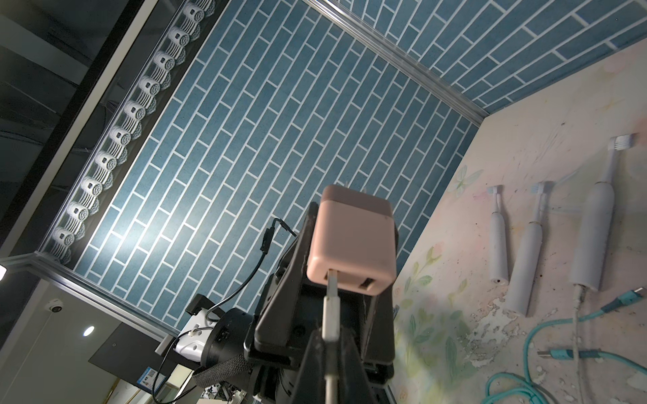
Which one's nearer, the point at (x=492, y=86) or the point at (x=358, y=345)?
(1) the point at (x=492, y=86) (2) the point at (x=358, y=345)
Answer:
2
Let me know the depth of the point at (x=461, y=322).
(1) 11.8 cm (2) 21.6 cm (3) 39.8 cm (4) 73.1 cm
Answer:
3
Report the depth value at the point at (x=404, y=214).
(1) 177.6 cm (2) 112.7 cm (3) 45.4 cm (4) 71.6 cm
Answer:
4
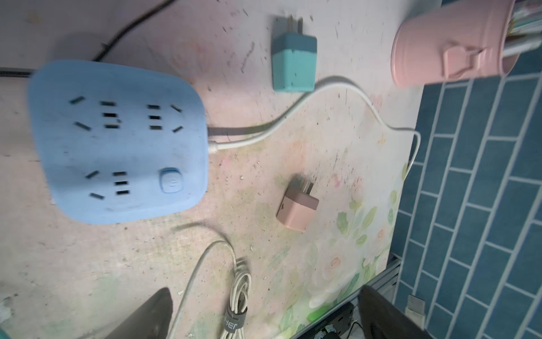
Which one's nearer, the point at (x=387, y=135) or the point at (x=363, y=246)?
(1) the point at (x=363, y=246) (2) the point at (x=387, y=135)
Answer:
2
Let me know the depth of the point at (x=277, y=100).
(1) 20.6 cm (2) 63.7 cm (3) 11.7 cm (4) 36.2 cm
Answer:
1
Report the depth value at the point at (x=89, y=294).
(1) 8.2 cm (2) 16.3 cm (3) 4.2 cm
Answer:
2
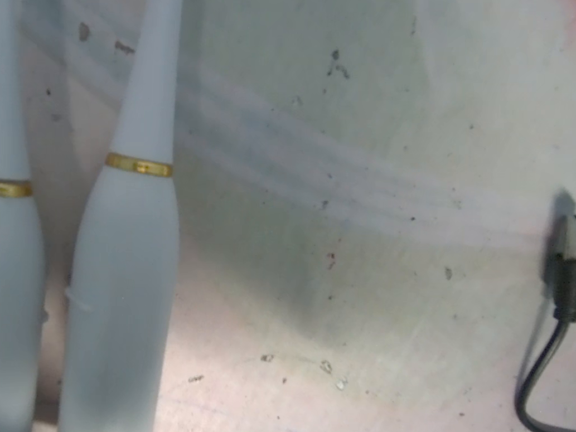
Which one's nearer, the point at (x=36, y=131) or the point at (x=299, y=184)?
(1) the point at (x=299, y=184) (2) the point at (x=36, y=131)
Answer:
2
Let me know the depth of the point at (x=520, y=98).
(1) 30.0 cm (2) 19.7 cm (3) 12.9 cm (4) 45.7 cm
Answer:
3
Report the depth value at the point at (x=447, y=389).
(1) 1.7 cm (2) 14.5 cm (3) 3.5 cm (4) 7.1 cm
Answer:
2
